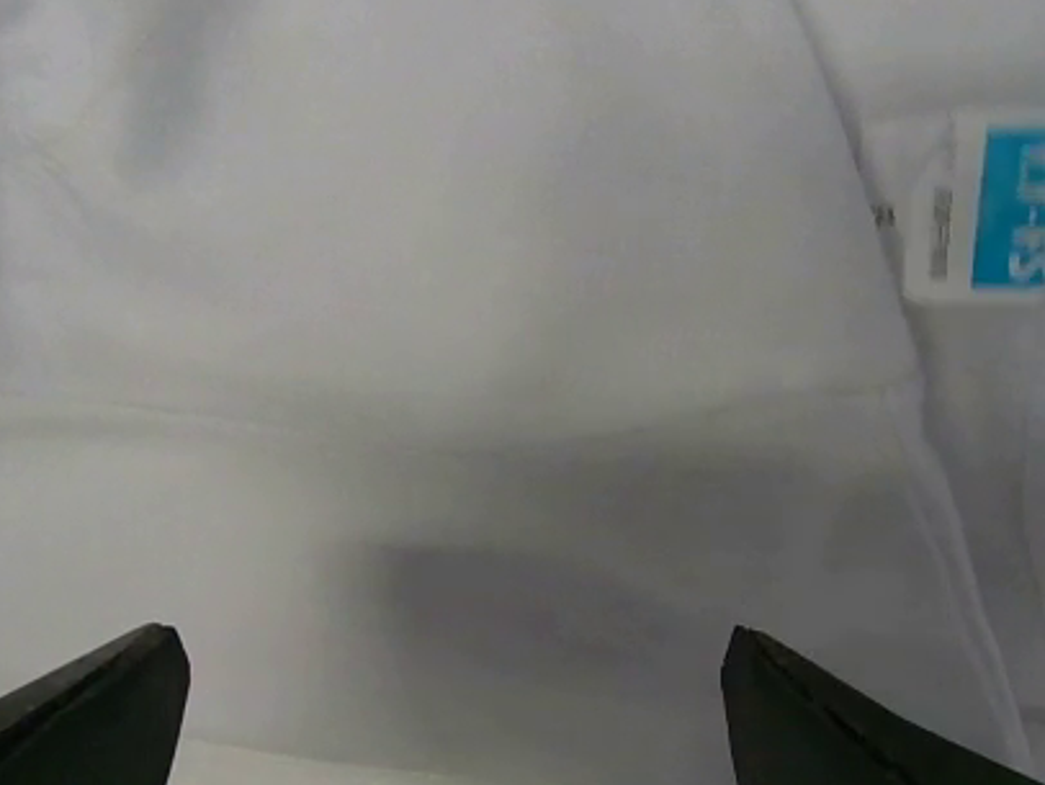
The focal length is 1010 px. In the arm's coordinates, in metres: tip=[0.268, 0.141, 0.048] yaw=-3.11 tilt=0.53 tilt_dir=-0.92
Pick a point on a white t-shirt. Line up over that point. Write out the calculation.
White t-shirt: at (315, 166)
Spot straight below the gripper: (527, 545)
Offset right in the image ≈ -0.036 m
Offset up in the image ≈ 0.063 m
Image right, in the arm's axes = (cos(yaw), sin(yaw)) = (cos(-3.11), sin(-3.11)) = (-1.000, -0.032)
Image up, in the arm's axes = (-sin(yaw), cos(yaw)) = (0.032, -1.000)
Move = offset right · image right + offset up · image up = -0.036 · (-1.000, -0.032) + 0.063 · (0.032, -1.000) = (0.038, -0.062) m
New position = tip + move = (0.268, 0.141) + (0.038, -0.062) = (0.306, 0.079) m
Distance to move = √(0.038² + (-0.062)²) = 0.073 m
Lined up before moving (within 0.02 m)? 0.073 ≥ 0.02, so no
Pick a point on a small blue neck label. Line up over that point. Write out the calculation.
Small blue neck label: at (992, 209)
Spot straight below the gripper: (527, 545)
Offset right in the image ≈ 0.064 m
Offset up in the image ≈ 0.063 m
Image right, in the arm's axes = (cos(yaw), sin(yaw)) = (cos(-3.11), sin(-3.11)) = (-1.000, -0.032)
Image up, in the arm's axes = (-sin(yaw), cos(yaw)) = (0.032, -1.000)
Move = offset right · image right + offset up · image up = 0.064 · (-1.000, -0.032) + 0.063 · (0.032, -1.000) = (-0.062, -0.065) m
New position = tip + move = (0.268, 0.141) + (-0.062, -0.065) = (0.206, 0.076) m
Distance to move = √((-0.062)² + (-0.065)²) = 0.090 m
Lined up before moving (within 0.02 m)? 0.090 ≥ 0.02, so no
